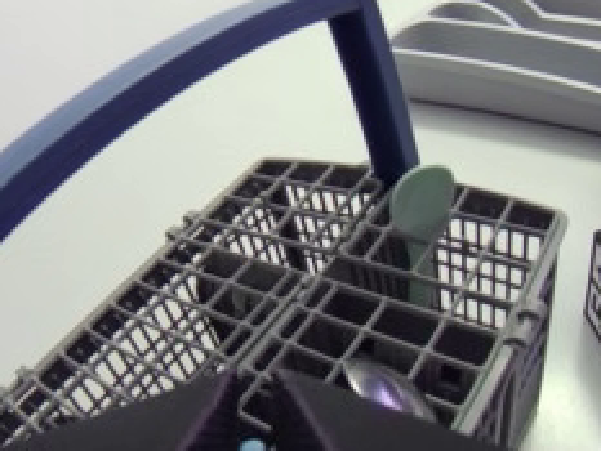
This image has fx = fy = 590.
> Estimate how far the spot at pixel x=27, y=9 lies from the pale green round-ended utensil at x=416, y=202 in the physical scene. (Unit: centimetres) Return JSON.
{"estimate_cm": 53.9}
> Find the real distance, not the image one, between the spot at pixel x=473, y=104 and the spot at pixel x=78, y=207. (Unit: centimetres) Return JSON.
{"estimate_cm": 38.6}
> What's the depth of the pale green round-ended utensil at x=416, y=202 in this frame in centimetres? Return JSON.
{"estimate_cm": 20.3}
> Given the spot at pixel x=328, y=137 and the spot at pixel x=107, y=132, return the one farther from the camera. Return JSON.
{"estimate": "spot at pixel x=328, y=137"}
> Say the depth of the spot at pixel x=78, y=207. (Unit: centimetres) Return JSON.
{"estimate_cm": 54.3}
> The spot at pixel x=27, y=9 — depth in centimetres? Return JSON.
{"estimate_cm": 55.7}
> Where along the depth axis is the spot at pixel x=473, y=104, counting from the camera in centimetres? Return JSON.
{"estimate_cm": 50.4}
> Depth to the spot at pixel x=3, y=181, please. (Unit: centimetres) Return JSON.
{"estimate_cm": 10.2}
